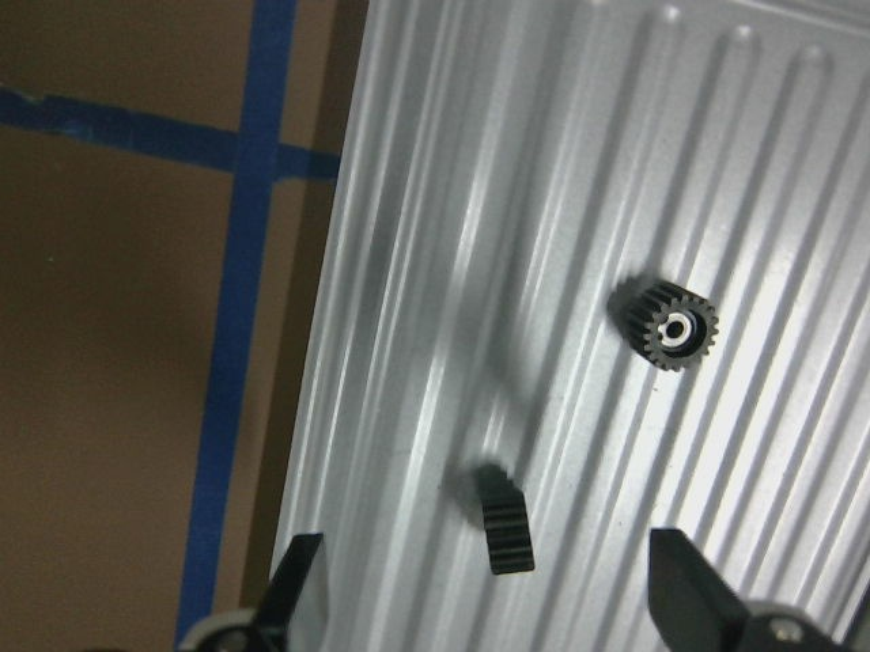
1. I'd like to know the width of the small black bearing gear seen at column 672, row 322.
0.023 meters
